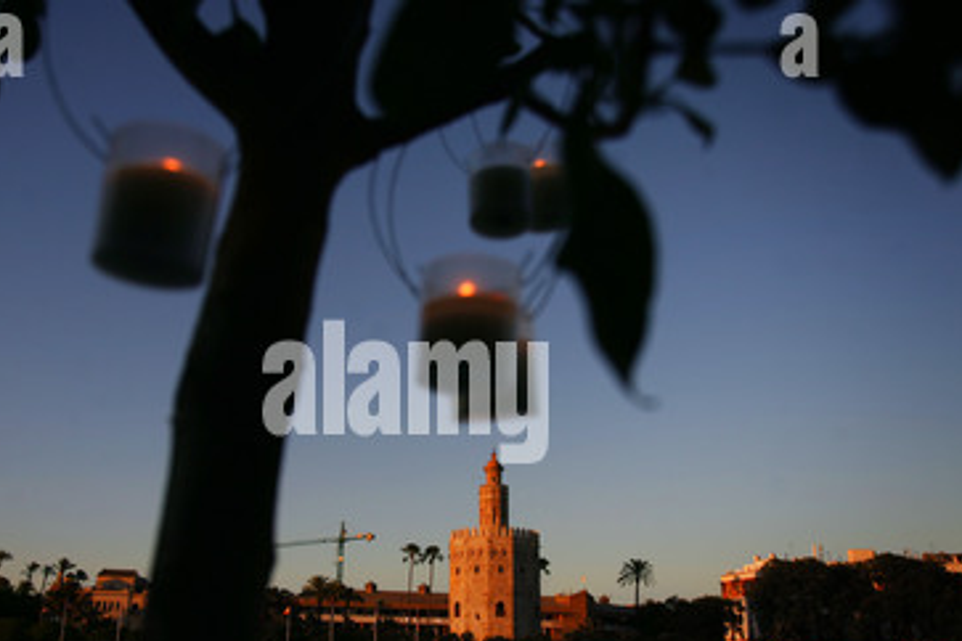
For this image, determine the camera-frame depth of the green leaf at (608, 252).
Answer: 38.7 cm.
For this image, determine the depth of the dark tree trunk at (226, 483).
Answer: 53.6 cm.
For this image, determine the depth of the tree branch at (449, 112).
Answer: 61.1 cm.
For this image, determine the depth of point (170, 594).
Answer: 52.1 cm.
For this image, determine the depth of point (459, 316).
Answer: 71.5 cm.
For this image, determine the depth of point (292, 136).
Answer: 59.4 cm.
